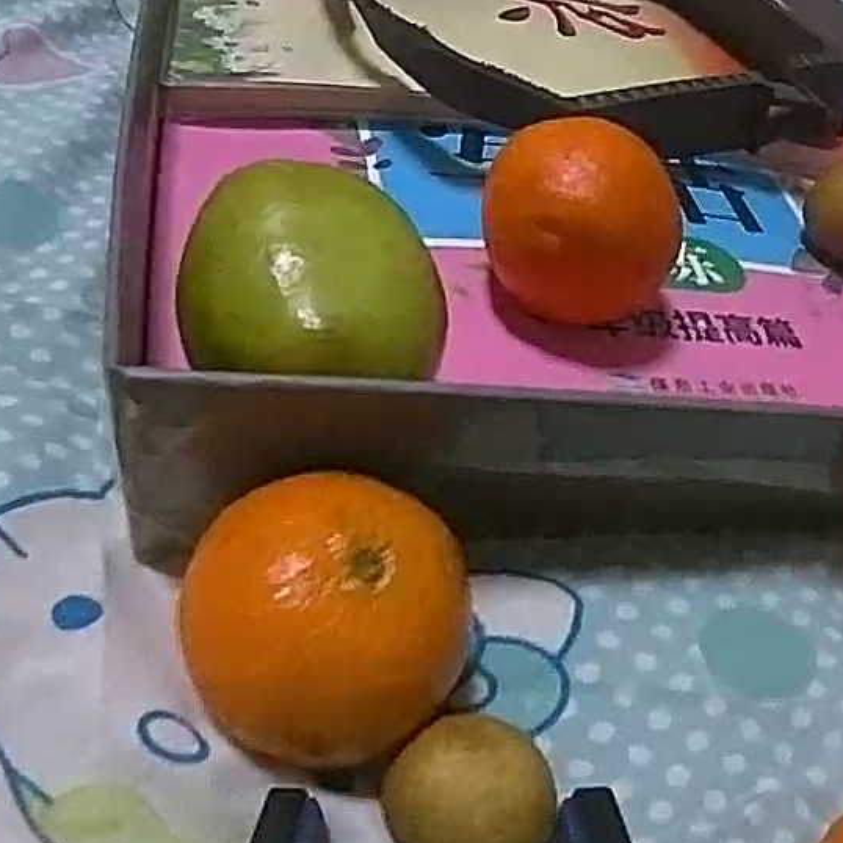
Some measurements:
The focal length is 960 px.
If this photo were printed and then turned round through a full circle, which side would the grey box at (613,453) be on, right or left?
Right.
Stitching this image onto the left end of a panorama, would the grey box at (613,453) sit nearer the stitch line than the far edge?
Yes.
